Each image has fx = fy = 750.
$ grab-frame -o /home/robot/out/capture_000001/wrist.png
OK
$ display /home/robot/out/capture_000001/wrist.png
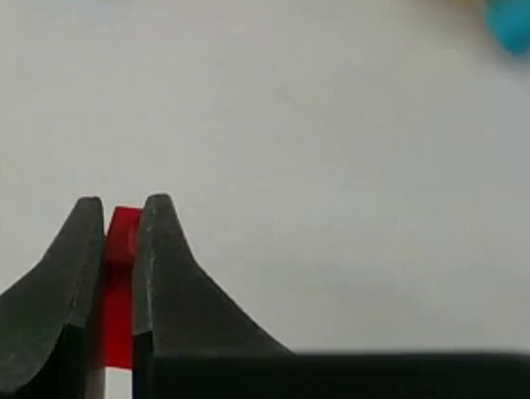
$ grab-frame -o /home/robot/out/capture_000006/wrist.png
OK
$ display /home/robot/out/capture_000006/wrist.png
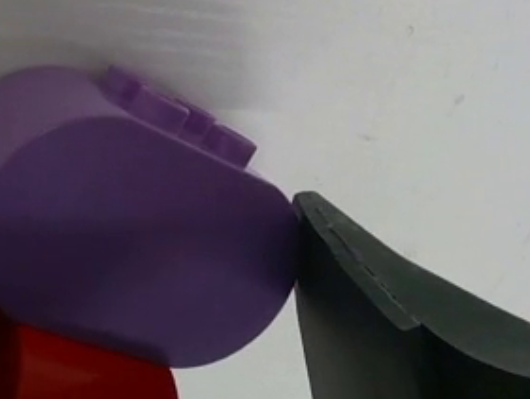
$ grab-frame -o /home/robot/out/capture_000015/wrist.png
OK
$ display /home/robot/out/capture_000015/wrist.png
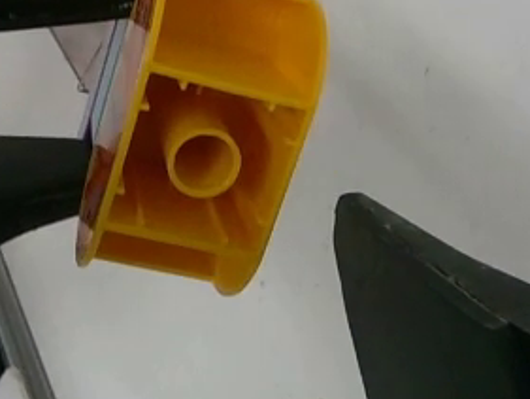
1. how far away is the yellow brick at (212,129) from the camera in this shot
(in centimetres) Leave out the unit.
13.2
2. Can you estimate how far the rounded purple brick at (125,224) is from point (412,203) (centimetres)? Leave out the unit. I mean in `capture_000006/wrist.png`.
11.2
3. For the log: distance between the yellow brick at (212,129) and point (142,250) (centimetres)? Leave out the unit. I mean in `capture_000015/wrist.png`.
2.8
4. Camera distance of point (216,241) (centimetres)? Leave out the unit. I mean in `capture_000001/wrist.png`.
39.6
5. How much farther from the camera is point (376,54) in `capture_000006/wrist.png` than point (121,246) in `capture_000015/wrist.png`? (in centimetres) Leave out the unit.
2.9
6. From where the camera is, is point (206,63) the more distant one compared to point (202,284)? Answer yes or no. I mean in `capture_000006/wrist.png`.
Yes
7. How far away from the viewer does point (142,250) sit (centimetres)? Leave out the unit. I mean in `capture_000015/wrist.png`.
14.2
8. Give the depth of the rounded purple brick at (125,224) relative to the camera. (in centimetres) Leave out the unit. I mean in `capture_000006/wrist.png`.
11.4
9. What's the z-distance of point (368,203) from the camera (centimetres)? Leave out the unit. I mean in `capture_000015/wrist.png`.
14.0
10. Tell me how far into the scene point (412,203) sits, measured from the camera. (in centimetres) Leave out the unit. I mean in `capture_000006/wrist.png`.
20.9
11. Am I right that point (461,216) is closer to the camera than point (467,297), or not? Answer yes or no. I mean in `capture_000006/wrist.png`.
No
